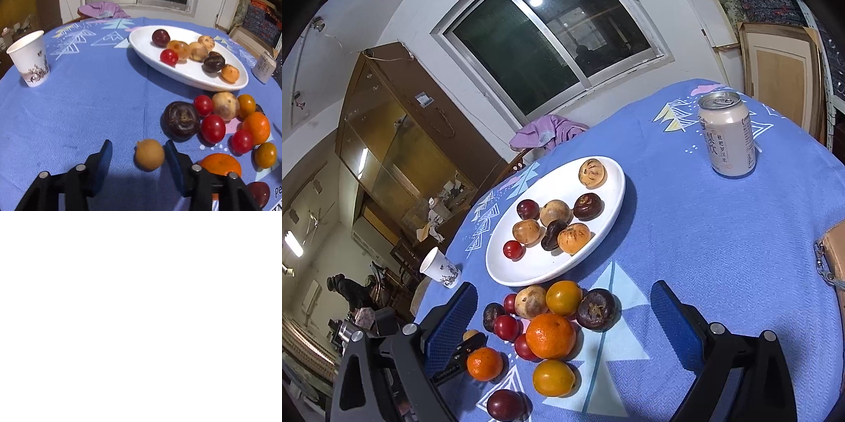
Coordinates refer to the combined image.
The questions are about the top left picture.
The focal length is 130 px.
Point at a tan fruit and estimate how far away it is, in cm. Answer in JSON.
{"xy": [150, 154], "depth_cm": 10.2}
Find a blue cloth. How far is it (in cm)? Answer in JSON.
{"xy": [77, 109], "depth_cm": 15.1}
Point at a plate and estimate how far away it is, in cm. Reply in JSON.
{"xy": [146, 48], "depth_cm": 24.3}
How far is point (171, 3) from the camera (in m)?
1.009
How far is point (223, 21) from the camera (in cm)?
98.9
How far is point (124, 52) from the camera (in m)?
0.244
